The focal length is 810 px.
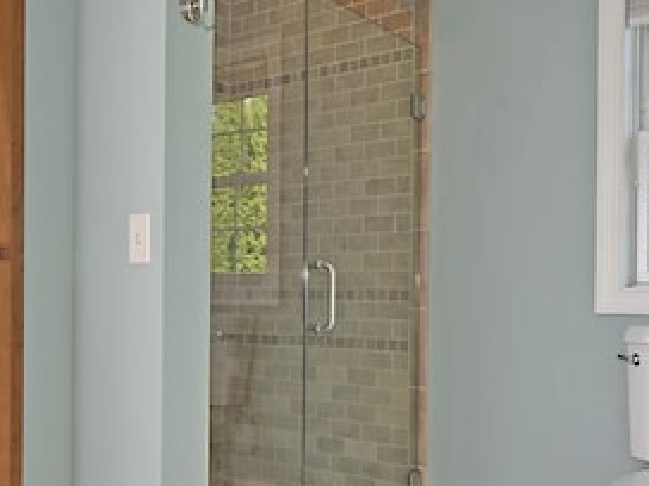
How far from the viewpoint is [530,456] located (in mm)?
2776

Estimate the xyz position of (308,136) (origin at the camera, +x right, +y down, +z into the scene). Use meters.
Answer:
(-0.05, -0.35, 2.70)

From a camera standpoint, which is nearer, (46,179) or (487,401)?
(46,179)

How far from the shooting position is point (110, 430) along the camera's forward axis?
2.05 m

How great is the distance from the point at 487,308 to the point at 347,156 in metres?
0.74

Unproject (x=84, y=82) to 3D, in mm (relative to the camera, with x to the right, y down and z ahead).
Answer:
(-622, -415, 2164)

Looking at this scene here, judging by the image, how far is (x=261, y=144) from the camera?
8.27 ft

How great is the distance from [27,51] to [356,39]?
121cm

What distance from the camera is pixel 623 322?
102 inches

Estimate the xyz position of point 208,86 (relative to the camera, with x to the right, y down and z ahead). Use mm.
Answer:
(-296, -399, 2130)

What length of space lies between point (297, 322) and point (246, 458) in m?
0.46

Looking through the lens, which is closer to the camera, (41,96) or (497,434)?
(41,96)

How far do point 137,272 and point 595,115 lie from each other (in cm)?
159

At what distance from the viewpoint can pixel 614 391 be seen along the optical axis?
2604mm

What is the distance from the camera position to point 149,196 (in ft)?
6.57

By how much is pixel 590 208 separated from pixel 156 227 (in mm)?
1469

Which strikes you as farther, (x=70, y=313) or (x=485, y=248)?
(x=485, y=248)

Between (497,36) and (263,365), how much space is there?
4.71 ft

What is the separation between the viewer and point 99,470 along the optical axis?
208 cm

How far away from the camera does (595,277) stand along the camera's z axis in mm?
2649

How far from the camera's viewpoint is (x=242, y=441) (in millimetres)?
2465
